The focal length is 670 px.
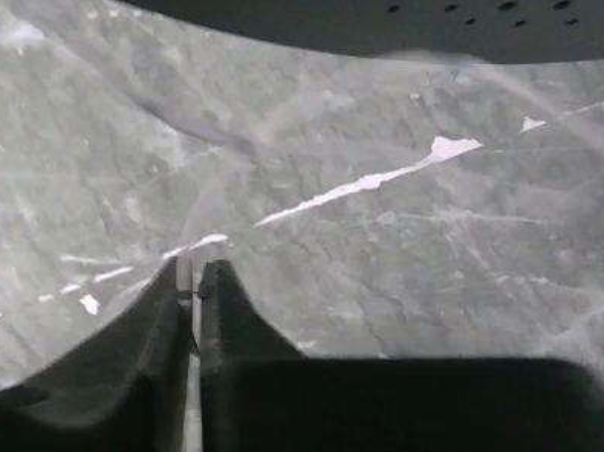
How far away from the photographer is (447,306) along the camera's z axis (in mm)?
283

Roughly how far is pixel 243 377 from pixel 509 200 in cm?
27.0

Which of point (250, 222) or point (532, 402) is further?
point (250, 222)

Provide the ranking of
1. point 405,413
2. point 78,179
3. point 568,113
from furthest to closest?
point 568,113 > point 78,179 > point 405,413

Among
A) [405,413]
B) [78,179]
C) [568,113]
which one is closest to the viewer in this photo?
[405,413]

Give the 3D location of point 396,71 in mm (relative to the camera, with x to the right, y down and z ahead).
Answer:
(40, -67, 289)

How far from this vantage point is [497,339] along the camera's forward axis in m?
0.284

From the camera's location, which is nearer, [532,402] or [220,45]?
[532,402]

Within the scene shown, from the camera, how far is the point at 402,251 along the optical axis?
0.283 m

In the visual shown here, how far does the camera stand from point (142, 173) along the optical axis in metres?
0.276

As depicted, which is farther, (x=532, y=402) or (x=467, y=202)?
(x=467, y=202)

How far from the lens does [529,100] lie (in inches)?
11.56

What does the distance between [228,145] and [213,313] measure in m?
0.182

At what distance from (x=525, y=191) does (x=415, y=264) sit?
56 mm

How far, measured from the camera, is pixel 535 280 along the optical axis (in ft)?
0.944

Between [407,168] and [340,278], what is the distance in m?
0.055

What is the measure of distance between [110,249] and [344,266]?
98 mm

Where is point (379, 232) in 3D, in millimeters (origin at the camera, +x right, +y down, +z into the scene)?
(32, 3, 283)

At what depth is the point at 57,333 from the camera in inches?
10.52

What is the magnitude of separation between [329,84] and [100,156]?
0.338 feet

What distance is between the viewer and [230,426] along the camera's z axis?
32mm

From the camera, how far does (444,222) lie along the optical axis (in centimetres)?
28.6

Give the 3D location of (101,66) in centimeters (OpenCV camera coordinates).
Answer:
(-8.7, -6.9, 27.8)
